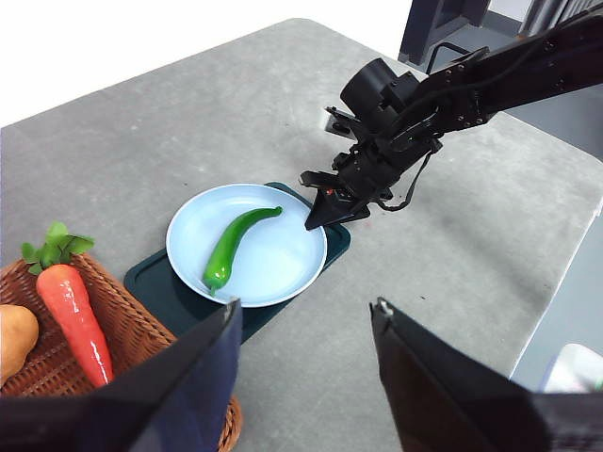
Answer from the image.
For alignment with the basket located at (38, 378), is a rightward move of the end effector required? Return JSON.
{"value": false}
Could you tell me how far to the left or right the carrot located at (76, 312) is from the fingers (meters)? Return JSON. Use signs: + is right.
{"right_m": -0.229}
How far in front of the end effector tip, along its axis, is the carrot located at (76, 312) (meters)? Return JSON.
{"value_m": 0.254}
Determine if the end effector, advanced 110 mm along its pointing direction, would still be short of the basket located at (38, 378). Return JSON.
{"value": true}
